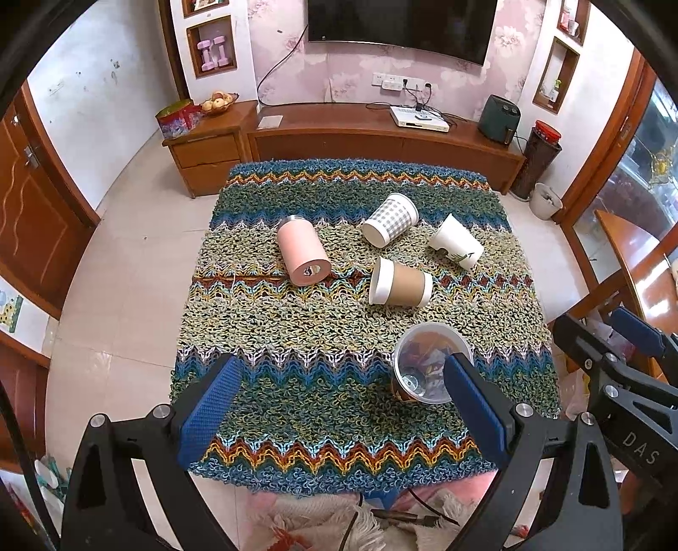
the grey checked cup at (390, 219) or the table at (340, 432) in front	The table.
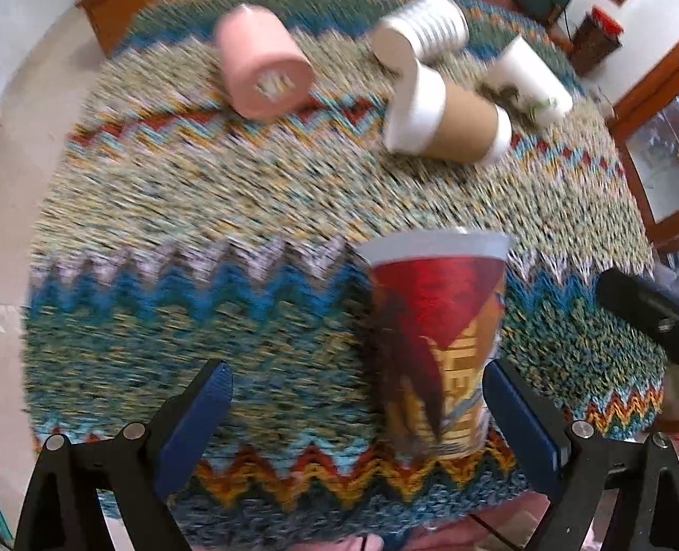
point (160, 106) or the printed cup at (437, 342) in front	The printed cup at (437, 342).
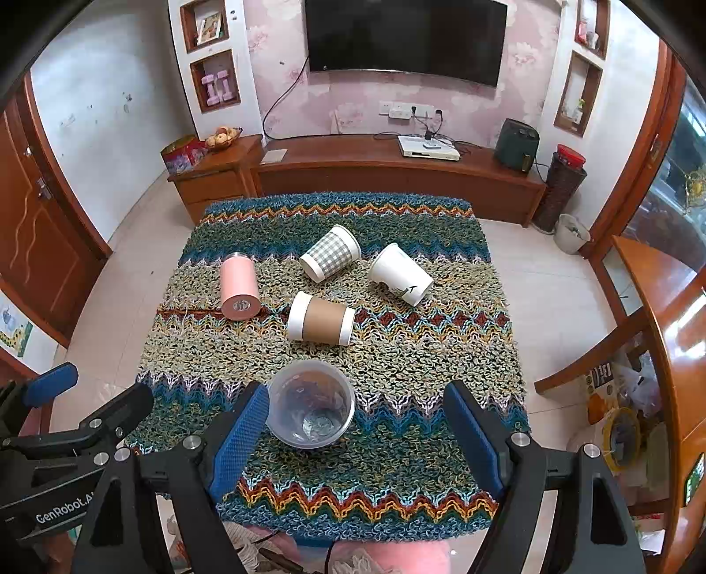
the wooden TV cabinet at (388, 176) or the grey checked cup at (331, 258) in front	The grey checked cup.
